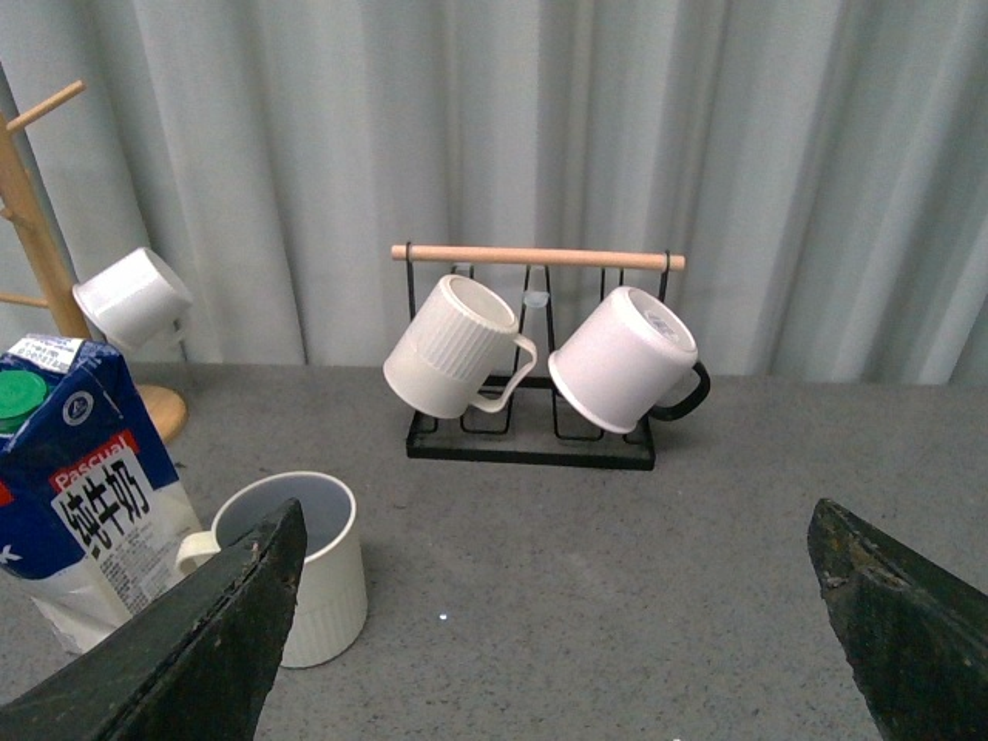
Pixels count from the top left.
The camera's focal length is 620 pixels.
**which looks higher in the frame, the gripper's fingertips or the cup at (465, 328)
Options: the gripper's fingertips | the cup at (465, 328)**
the cup at (465, 328)

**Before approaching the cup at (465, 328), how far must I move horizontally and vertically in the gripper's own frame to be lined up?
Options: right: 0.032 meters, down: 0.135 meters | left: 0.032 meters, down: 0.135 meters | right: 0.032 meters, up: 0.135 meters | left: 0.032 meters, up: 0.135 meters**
left: 0.032 meters, down: 0.135 meters

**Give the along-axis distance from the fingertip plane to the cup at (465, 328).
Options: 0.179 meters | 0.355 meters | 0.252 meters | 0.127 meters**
0.355 meters

